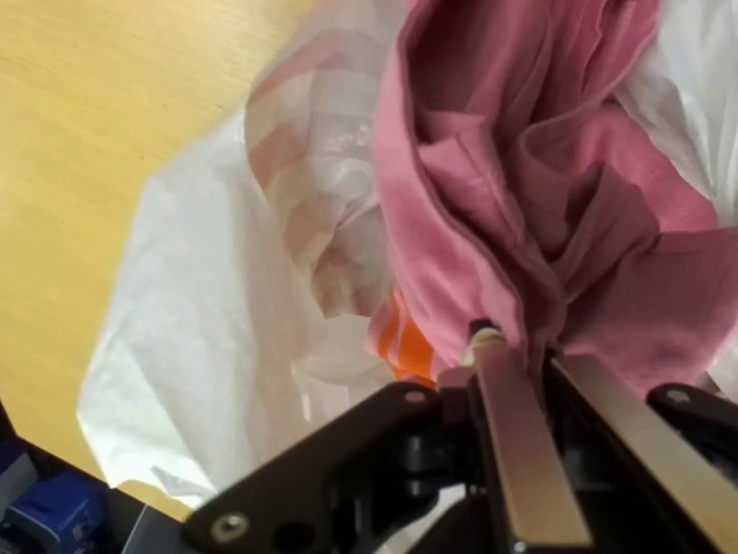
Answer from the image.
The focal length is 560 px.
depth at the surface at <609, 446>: 10 centimetres.
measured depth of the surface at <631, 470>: 9 centimetres.
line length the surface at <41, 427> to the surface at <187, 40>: 68 centimetres.
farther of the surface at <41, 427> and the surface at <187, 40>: The surface at <41, 427>.
